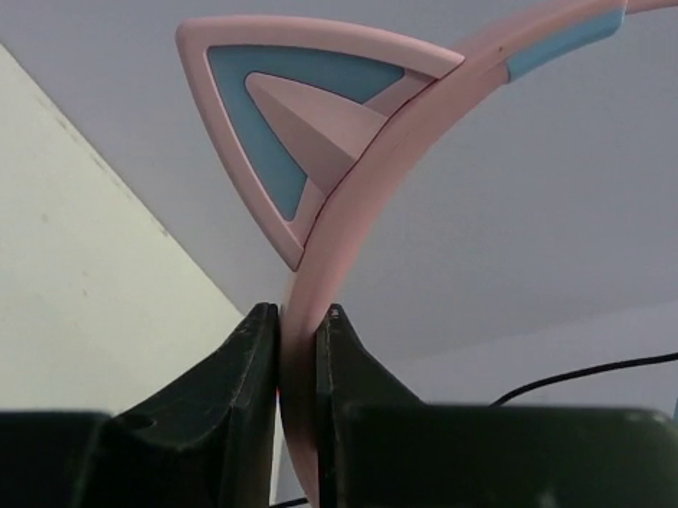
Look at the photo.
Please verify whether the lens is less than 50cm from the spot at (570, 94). no
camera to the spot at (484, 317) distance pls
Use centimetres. 104.5
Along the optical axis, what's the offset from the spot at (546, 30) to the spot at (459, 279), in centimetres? 86.4
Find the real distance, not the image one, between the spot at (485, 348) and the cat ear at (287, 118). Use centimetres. 104.7
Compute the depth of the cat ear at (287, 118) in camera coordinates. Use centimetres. 11.2
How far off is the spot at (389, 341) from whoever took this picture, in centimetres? 111.4
